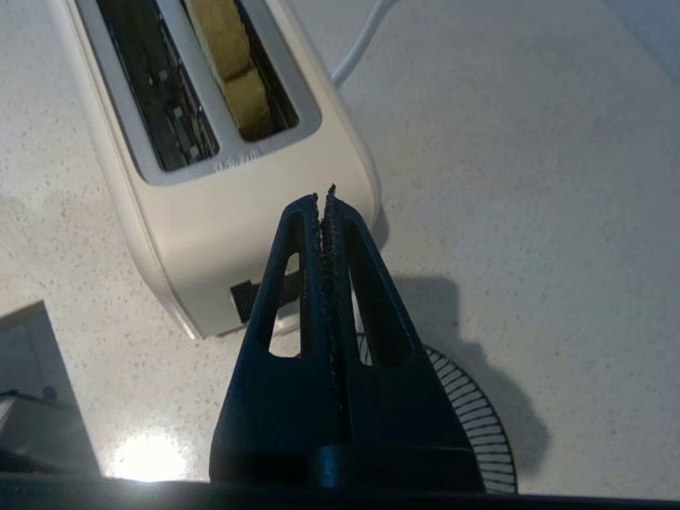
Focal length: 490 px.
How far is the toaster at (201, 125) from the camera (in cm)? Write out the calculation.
Real span ≈ 12.0 cm
Edges: (100, 161), (330, 81)
Span in the image = √((330 − 100)² + (161 − 81)²) = 244 px
Depth = focal length × real span ÷ span in the image = 490 × 12.0 ÷ 244 = 24.1 cm
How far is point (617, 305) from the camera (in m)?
0.388
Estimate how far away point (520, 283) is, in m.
0.391
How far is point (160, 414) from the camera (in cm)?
35.1
